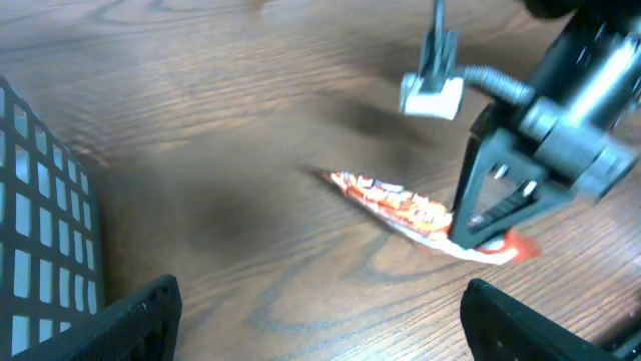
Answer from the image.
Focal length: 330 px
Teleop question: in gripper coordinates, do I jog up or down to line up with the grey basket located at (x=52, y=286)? down
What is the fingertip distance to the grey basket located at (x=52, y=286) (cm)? 20.2cm
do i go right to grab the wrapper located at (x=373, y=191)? yes
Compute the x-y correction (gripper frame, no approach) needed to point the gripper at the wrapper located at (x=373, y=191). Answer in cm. right: 5.3cm / down: 8.8cm
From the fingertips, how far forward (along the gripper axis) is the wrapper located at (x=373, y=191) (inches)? 9.1in
